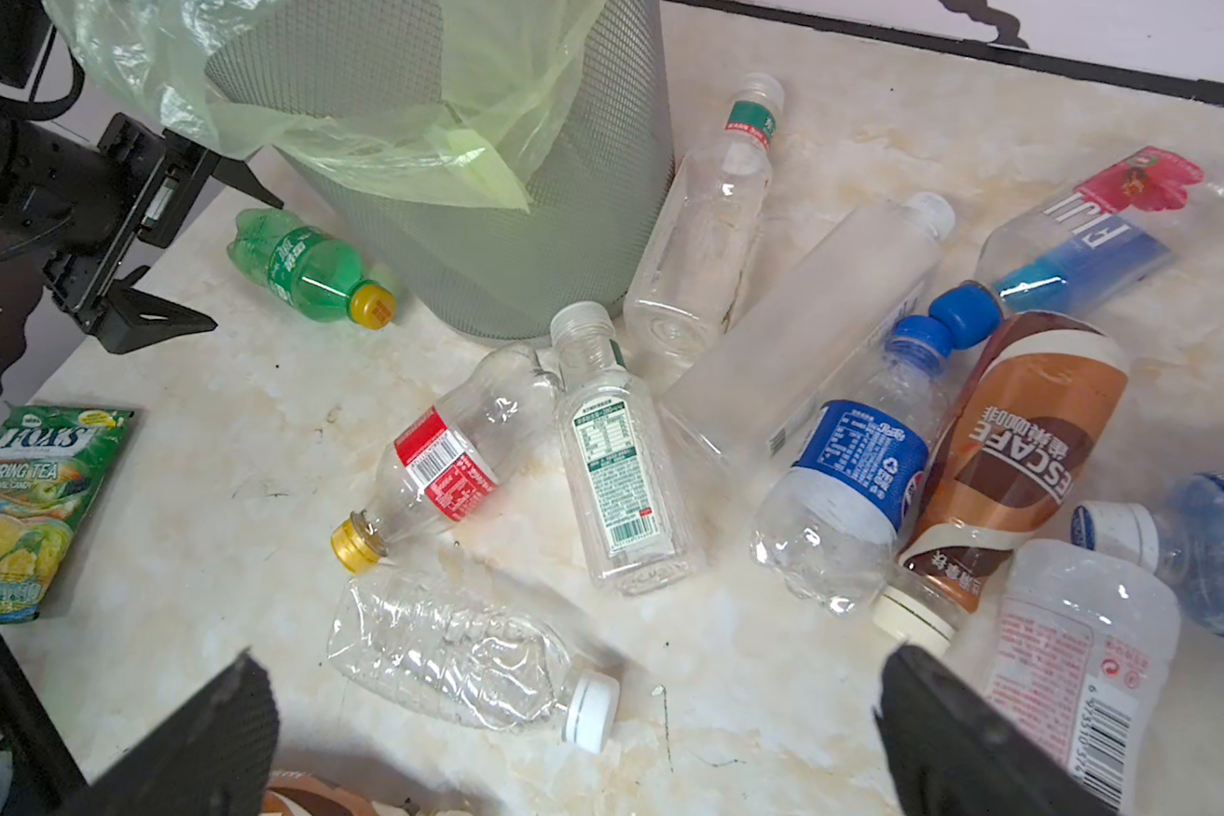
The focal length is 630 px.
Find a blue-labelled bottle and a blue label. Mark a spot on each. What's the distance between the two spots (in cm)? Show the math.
Blue-labelled bottle: at (1156, 208), depth ≈ 32.5 cm
Blue label: at (864, 449), depth ≈ 30.2 cm
Gap in the image plane ≈ 19.8 cm
Depth gap = 32.5 − 30.2 = 2.3 cm
Distance = √(gap in the image plane² + depth gap²) = √(19.8² + 2.3²) = 19.9 cm
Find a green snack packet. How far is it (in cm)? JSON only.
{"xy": [50, 457], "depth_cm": 47.9}
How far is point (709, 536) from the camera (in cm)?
35.8
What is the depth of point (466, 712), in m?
0.338
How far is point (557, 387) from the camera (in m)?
0.391
